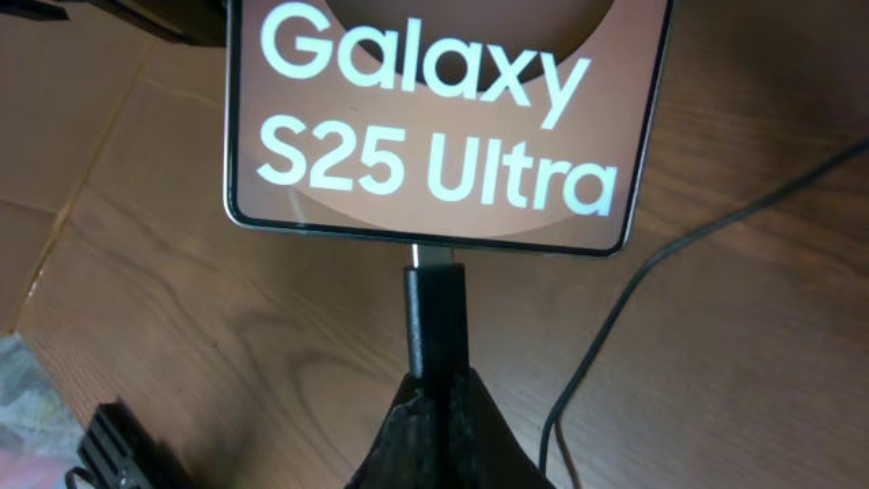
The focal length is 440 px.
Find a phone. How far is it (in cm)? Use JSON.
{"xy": [439, 121], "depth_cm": 7.7}
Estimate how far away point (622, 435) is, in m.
0.27
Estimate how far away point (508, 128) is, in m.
0.08
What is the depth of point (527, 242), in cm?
8.4
